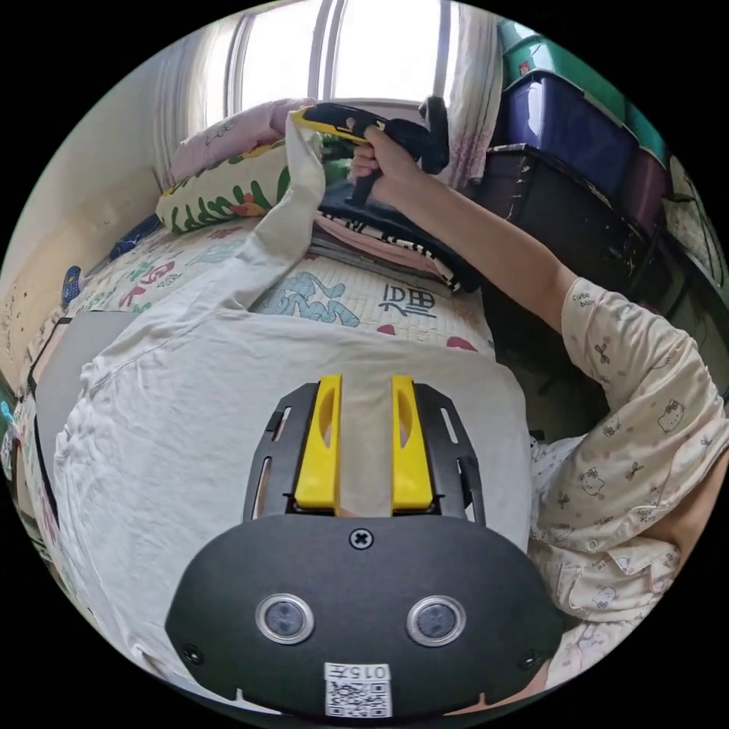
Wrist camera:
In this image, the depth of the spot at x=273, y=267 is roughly 46.0 cm.
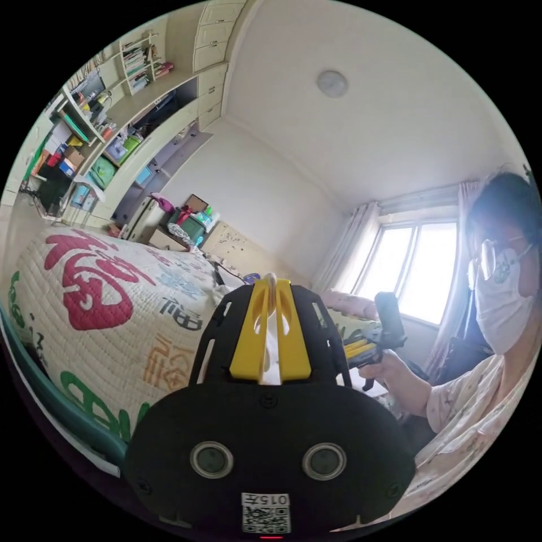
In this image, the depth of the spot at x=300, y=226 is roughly 354.3 cm.
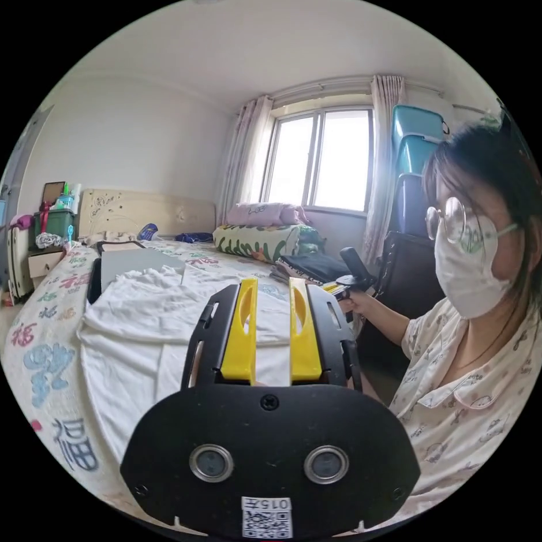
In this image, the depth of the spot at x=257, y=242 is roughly 157.2 cm.
